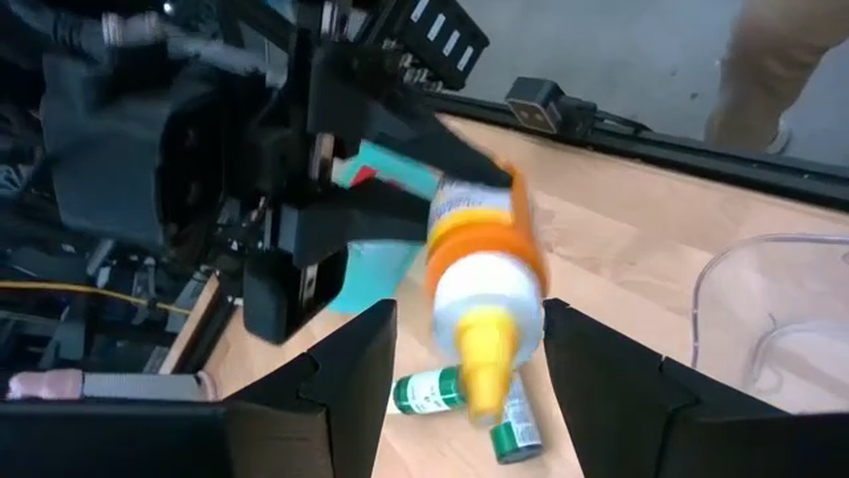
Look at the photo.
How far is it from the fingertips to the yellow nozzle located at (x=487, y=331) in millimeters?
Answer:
7
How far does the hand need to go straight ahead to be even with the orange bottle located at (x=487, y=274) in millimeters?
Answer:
8
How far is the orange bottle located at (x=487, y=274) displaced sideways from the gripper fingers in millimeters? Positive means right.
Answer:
6
